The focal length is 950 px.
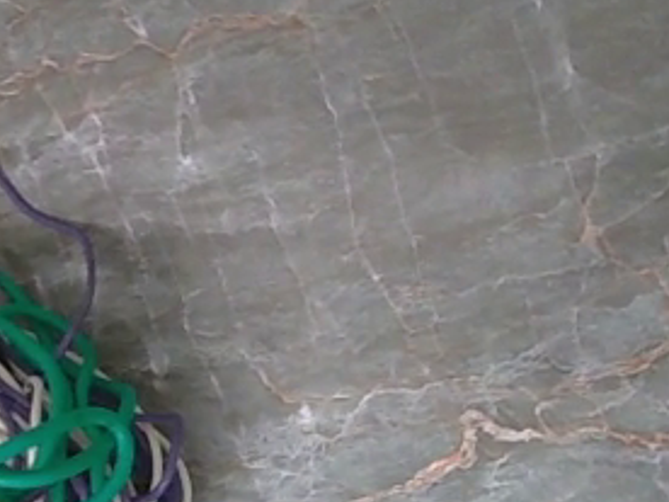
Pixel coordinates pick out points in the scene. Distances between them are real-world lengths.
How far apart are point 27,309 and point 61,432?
0.121 feet

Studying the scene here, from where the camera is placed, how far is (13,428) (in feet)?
0.641

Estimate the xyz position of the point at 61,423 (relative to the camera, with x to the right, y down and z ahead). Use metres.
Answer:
(-0.054, 0.034, 0.182)

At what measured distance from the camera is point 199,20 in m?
0.201

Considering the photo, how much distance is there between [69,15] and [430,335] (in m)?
0.108

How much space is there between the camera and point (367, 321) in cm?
19.5

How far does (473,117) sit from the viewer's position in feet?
0.612

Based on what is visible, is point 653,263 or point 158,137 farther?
point 158,137

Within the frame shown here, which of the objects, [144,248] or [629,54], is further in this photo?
[144,248]

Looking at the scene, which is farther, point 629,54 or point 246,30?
point 246,30

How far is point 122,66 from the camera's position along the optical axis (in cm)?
20.7

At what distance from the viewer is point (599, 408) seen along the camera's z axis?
0.184 m

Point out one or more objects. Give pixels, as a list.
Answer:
- cables [13, 447]

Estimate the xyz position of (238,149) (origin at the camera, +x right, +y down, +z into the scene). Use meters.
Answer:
(-0.021, -0.022, 0.201)

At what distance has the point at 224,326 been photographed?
0.205 metres

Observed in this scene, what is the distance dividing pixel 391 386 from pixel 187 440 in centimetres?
4.8

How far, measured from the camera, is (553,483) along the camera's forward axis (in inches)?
7.37

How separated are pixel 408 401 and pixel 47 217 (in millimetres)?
92
